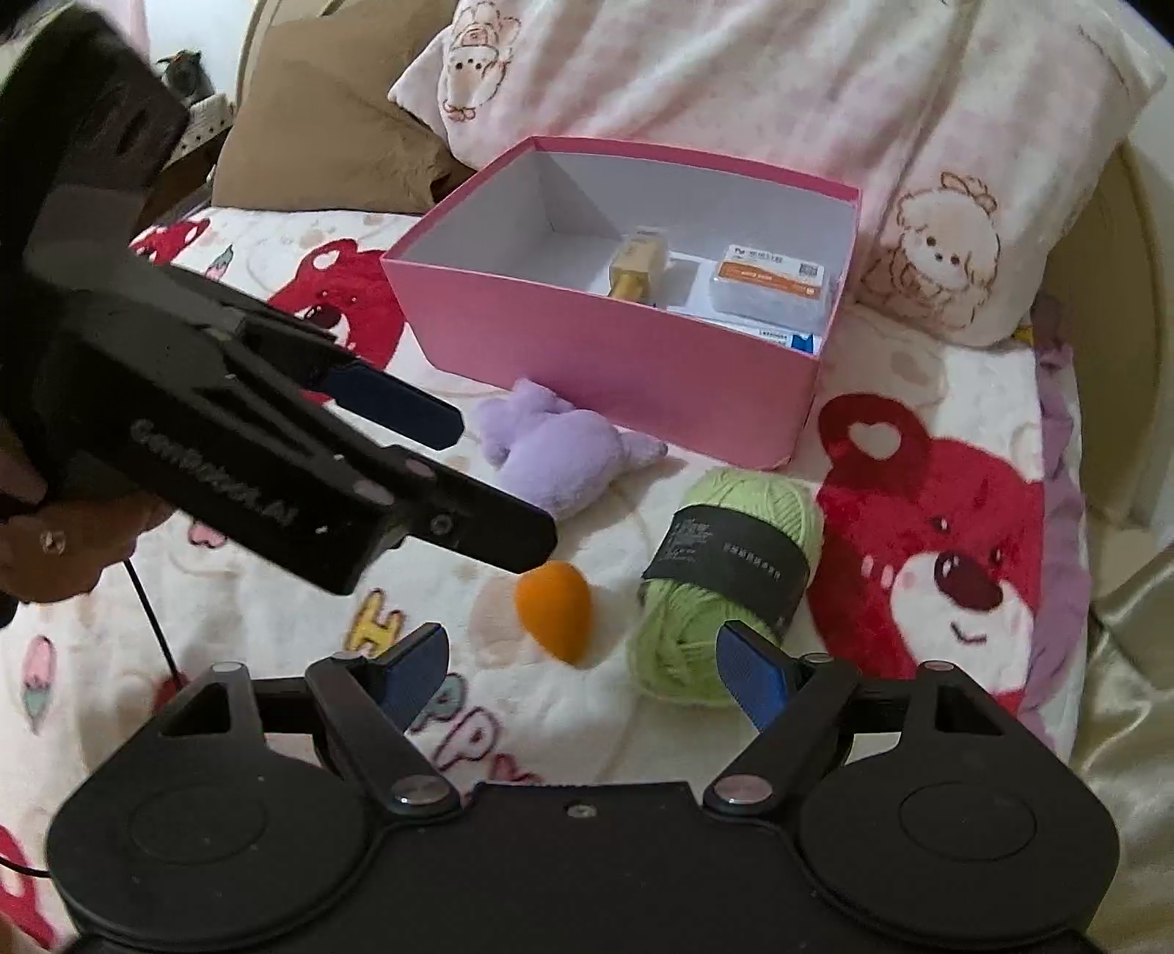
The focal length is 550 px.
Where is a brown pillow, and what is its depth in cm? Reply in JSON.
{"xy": [323, 140], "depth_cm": 53.8}
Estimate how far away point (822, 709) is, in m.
0.075
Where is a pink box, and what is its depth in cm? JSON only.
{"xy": [610, 353], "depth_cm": 30.1}
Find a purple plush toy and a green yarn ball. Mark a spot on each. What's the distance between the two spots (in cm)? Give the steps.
Purple plush toy: pixel (558, 456), depth: about 30.7 cm
Green yarn ball: pixel (727, 566), depth: about 22.5 cm
Offset across the image: about 9.2 cm
Depth offset = 30.7 - 22.5 = 8.2 cm
Straight-line distance = sqrt(offset across the image^2 + depth offset^2) = sqrt(9.2^2 + 8.2^2) = 12.3 cm
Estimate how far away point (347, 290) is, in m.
0.484
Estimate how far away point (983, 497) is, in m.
0.285
